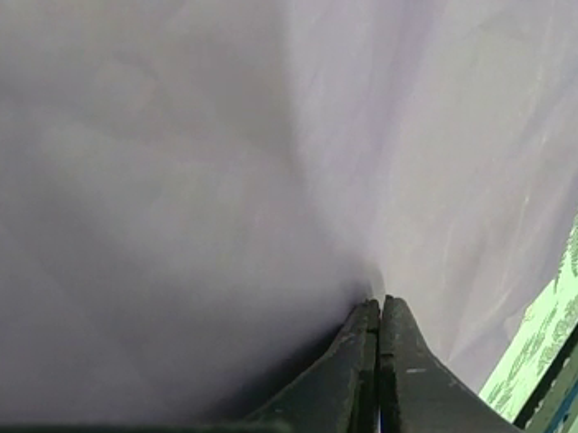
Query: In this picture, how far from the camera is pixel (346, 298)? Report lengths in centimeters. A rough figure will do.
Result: I'd say 14cm.
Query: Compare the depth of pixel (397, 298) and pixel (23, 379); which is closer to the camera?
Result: Pixel (23, 379) is in front.
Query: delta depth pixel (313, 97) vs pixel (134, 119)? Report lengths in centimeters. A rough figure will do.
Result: Looks like 2cm.
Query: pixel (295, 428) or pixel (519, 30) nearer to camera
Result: Pixel (295, 428) is closer to the camera.
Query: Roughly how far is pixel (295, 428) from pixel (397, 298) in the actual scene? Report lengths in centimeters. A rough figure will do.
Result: Best guess: 7cm.
